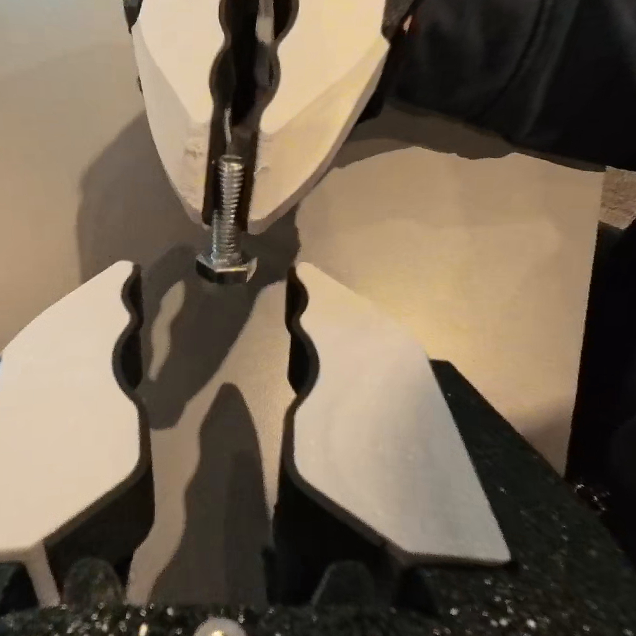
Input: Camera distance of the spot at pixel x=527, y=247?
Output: 24.3 cm.
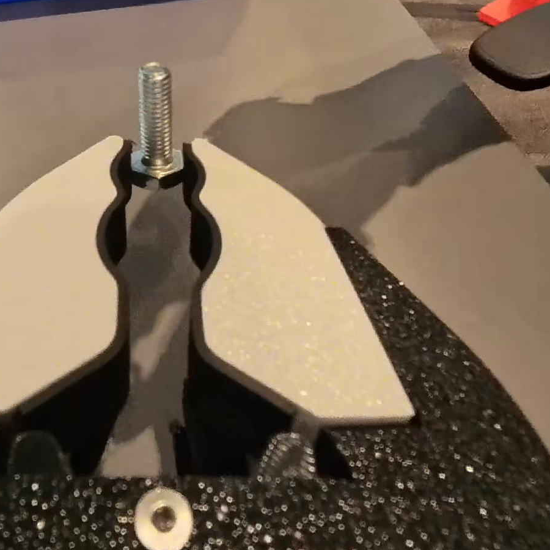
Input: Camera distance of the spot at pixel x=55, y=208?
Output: 9.1 cm.
